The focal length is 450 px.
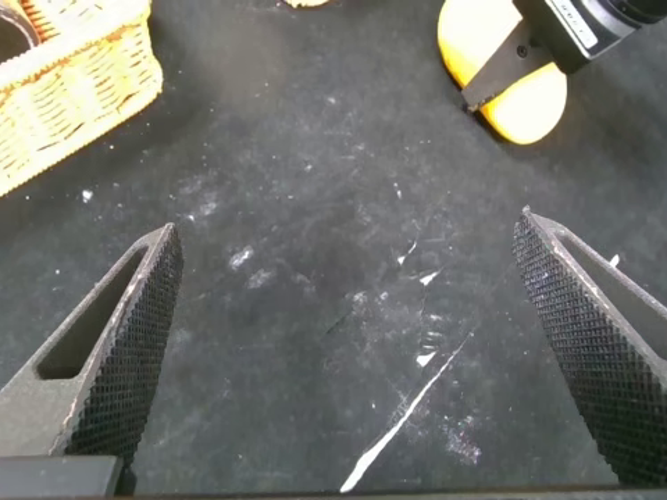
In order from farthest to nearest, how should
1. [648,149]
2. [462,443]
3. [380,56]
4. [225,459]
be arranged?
[648,149], [380,56], [462,443], [225,459]

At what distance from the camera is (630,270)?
0.296 meters

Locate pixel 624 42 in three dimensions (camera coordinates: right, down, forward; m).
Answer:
(0.243, -0.174, 0.384)

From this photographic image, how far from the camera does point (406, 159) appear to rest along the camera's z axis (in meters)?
0.290

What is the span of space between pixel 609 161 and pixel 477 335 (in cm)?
17.8

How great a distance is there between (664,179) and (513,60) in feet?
0.514

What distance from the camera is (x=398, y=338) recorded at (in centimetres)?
24.4

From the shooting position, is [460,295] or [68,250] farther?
[460,295]

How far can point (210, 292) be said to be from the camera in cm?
23.1

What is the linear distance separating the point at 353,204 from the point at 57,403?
0.215 m

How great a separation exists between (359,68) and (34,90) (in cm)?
19.9

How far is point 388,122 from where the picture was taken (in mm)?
298

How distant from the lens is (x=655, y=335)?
0.274ft

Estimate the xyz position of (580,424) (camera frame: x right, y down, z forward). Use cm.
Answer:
(13.2, 9.4, 24.7)

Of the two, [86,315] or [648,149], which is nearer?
[86,315]

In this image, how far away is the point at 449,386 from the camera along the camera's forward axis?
24.0 cm

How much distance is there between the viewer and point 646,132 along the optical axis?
349mm

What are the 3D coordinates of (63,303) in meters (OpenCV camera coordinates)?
(-0.133, 0.026, 0.213)

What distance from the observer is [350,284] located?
9.85 inches

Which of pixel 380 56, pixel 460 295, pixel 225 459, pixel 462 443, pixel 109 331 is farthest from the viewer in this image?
pixel 380 56

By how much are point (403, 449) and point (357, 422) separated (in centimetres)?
2.6

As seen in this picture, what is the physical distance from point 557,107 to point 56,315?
0.317 m

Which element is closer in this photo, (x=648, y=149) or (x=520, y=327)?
(x=520, y=327)
